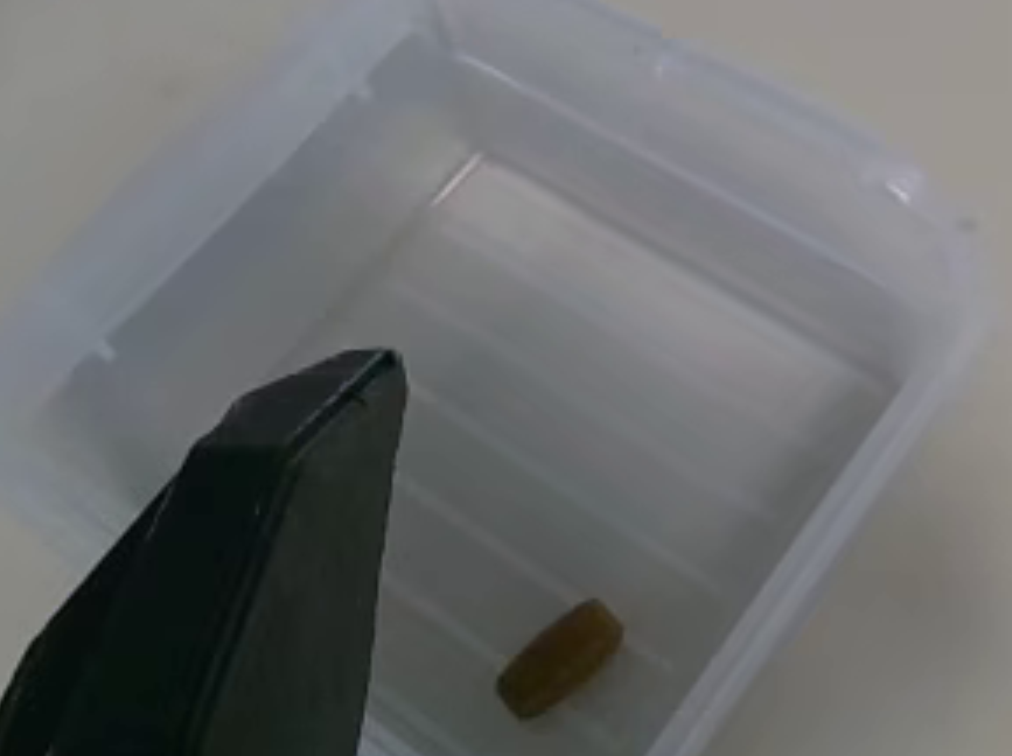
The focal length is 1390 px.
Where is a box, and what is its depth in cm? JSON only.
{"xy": [754, 267], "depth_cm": 24.3}
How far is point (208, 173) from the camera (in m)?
0.22
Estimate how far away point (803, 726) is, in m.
0.20
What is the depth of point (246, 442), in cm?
9.9
